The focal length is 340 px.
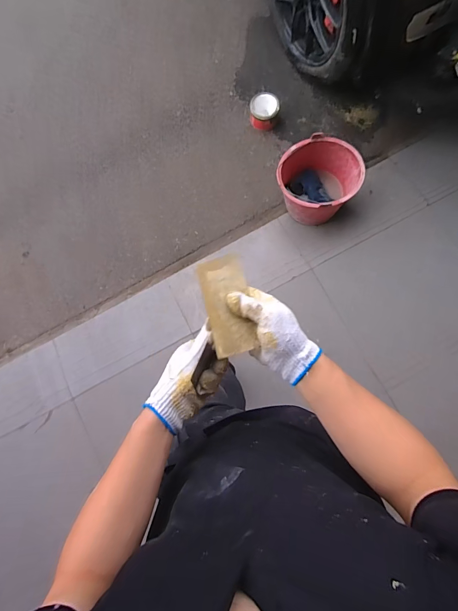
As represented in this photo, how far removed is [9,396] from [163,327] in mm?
723

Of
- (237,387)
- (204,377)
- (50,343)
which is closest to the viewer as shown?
(204,377)

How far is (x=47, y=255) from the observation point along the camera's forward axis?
1.57 metres

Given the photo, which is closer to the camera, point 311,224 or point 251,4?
point 311,224

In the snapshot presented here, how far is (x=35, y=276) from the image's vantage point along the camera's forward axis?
1.56 meters

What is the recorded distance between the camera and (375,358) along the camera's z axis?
4.493ft

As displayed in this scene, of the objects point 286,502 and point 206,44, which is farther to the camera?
point 206,44

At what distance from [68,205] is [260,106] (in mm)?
976

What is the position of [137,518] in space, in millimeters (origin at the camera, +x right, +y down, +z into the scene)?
(-112, 263, 420)

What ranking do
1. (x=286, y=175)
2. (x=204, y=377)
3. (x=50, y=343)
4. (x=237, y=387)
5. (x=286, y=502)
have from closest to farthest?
(x=286, y=502) → (x=204, y=377) → (x=237, y=387) → (x=286, y=175) → (x=50, y=343)

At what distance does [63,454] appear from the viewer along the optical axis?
141.8 cm

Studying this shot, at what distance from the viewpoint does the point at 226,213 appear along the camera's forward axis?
153.1 centimetres

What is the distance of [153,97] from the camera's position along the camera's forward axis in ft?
5.29

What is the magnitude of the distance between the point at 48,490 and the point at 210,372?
1.33 m

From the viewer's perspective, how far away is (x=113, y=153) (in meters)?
1.60

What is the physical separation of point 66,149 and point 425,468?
6.010ft

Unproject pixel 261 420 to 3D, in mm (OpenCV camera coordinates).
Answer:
(58, 203, 598)

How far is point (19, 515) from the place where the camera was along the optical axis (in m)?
1.38

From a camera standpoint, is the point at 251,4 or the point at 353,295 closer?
the point at 353,295

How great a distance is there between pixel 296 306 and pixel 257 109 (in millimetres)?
870

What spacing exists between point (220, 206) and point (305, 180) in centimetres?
38.5

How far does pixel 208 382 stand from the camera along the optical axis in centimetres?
48.6

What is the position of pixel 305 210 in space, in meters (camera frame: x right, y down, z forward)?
(0.312, -0.387, 1.389)
